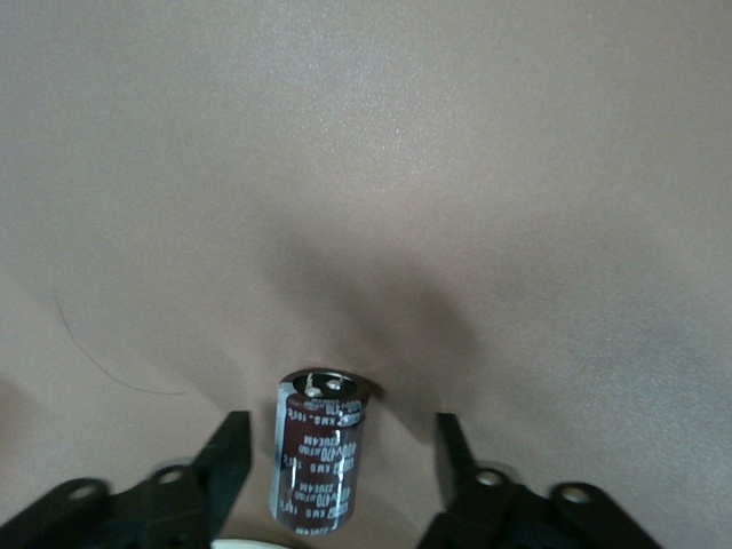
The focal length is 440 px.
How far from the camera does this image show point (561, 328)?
0.15 m

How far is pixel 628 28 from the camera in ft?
0.42

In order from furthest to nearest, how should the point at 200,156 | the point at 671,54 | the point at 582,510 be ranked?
the point at 200,156 → the point at 671,54 → the point at 582,510

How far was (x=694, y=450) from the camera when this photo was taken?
14.7 cm

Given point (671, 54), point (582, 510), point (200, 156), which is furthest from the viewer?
point (200, 156)

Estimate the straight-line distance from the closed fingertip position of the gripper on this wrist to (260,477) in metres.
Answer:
0.04

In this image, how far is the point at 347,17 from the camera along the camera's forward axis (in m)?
0.14

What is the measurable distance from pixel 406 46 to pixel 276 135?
0.05 metres

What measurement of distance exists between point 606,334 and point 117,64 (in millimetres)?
190

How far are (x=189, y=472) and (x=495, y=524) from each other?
77 millimetres

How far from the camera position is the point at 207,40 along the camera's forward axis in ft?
0.48

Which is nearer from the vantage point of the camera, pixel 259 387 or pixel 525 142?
pixel 525 142

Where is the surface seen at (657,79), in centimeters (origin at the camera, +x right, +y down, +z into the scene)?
(8.5, -5.9, 13.0)

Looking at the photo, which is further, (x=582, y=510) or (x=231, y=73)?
(x=231, y=73)

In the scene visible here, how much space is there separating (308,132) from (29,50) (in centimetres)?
10.6

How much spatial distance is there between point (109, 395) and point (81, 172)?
8.8 cm

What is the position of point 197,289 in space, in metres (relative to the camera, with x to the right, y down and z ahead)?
(-0.064, 0.004, 0.163)

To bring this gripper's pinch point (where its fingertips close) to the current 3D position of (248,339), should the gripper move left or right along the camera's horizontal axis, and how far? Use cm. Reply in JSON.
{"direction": "left", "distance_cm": 3.4}

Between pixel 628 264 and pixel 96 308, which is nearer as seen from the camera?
pixel 628 264

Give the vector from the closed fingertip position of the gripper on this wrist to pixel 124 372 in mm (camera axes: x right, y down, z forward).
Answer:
(-87, -25, 10)

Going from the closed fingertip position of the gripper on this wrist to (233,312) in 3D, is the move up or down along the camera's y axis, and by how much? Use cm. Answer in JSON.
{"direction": "up", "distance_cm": 5.0}

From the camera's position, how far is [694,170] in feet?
0.43

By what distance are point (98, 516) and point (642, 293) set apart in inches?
6.42

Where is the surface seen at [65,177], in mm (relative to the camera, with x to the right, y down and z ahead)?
(-113, -38, 163)

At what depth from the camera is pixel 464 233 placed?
0.15 meters

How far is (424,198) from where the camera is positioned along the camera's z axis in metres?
0.15

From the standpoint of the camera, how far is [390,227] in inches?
5.87
